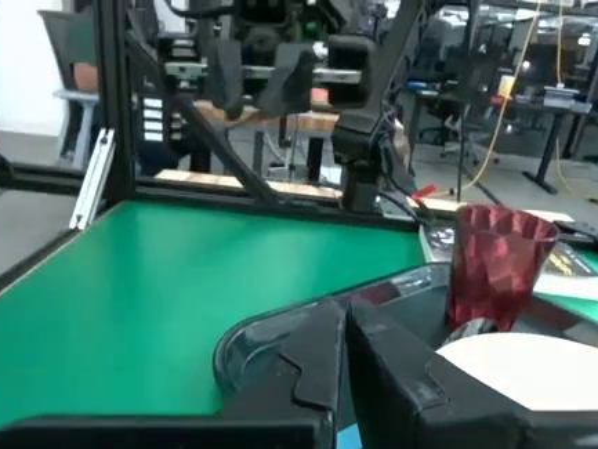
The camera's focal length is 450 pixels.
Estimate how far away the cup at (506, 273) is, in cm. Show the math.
Actual size ≈ 7.1 cm
Edges: (452, 267), (538, 278)
Apparent size = √((538 - 452)² + (278 - 267)²) = 87 px
Depth = focal length · actual size / apparent size = 450 · 7.1 / 87 = 36.7 cm
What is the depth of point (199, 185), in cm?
69.2
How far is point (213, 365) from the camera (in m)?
0.341
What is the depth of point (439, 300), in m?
0.475
